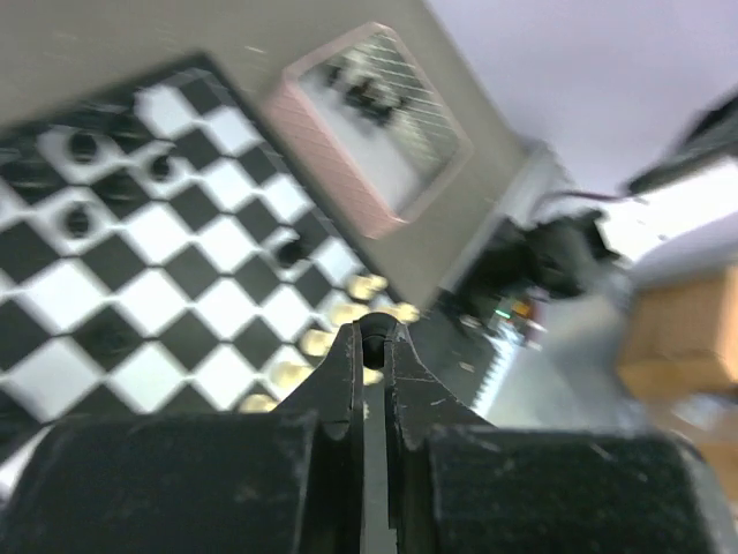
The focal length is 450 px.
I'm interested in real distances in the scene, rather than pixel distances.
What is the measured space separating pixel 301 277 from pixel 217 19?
0.260 metres

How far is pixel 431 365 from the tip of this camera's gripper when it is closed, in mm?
337

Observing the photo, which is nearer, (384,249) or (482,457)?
(482,457)

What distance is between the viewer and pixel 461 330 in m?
0.511

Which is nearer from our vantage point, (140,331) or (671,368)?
(140,331)

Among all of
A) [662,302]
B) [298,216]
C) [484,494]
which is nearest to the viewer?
[484,494]

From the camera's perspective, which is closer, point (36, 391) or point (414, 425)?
point (414, 425)

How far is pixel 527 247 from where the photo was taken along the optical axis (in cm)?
47.1

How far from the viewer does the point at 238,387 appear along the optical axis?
32.8 centimetres

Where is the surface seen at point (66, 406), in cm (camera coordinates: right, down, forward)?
(-18.3, 7.6, 26.4)

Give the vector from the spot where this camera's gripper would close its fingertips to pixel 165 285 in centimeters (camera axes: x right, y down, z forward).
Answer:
(-14.8, -1.4, 16.5)

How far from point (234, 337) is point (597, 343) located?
0.579m

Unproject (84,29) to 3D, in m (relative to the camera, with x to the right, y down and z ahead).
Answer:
(-0.224, -0.191, 0.344)

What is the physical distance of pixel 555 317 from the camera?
2.102 ft

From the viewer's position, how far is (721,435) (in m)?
0.601

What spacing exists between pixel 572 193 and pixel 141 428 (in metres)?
0.828

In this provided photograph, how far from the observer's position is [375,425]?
94 mm

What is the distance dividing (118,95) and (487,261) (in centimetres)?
40.1

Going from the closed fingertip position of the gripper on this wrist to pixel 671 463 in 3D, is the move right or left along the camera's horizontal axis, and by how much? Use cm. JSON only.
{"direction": "right", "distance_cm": 2.0}

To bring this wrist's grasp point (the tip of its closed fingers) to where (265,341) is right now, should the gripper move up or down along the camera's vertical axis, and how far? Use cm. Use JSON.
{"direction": "down", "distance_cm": 3.0}

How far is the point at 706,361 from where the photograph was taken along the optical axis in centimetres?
59.7

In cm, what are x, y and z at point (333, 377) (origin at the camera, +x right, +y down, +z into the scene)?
(-0.9, 2.2, 9.8)

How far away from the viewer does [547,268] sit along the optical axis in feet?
1.484

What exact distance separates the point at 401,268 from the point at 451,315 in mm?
81

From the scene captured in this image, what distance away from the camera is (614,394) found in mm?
685

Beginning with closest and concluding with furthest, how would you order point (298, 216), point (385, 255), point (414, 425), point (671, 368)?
point (414, 425)
point (298, 216)
point (385, 255)
point (671, 368)

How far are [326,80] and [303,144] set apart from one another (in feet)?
0.348
